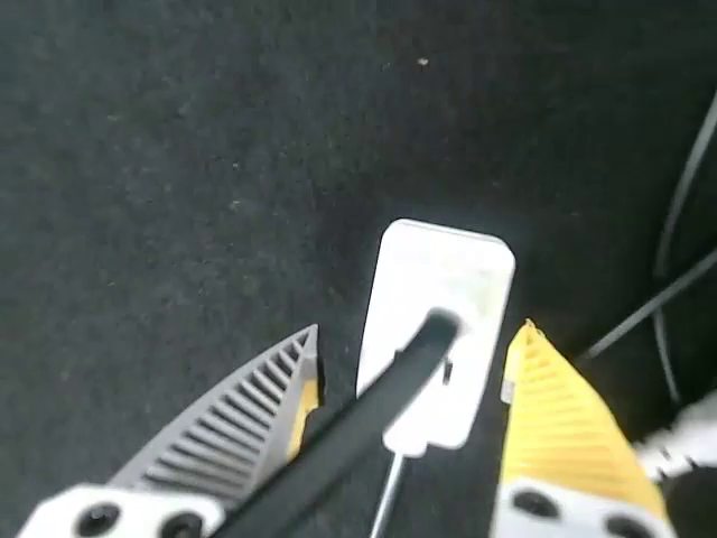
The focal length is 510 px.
how far the spot at pixel (445, 170) from the white outlet socket at (431, 269) 3.3 cm.
Which of the spot at pixel (445, 170) and the spot at pixel (471, 386) is at the greater distance from the camera? The spot at pixel (445, 170).
Need depth of the spot at pixel (220, 290) from the camera. 13.6 cm.
Report the point-to-point distance between the spot at pixel (471, 386) and the spot at pixel (220, 290). 6.9 cm.
